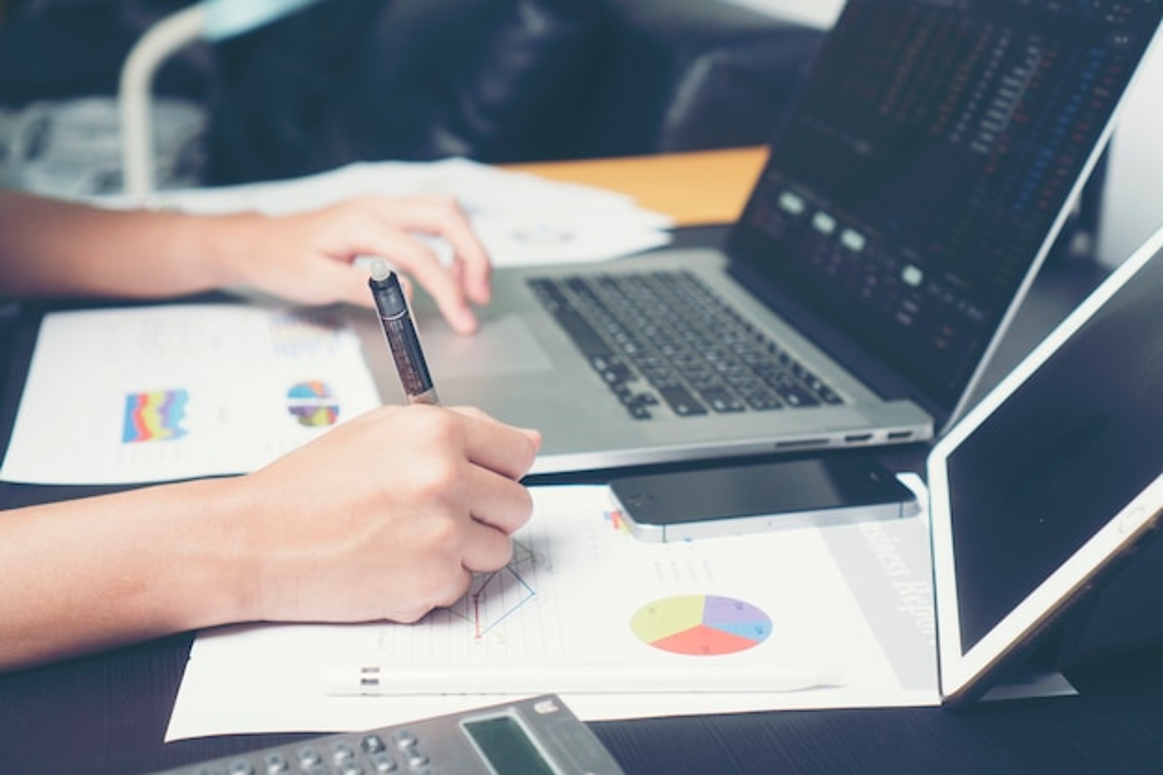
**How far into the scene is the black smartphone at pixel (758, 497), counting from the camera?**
It's roughly 0.761 metres from the lens.

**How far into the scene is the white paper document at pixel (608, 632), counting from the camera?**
It's roughly 0.681 metres from the lens.

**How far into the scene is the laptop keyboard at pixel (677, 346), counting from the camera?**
It's roughly 0.893 metres from the lens.

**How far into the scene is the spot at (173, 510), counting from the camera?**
It's roughly 0.689 metres from the lens.

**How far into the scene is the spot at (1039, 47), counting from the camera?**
It's roughly 0.850 metres from the lens.

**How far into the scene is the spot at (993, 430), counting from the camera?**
It's roughly 0.715 metres from the lens.

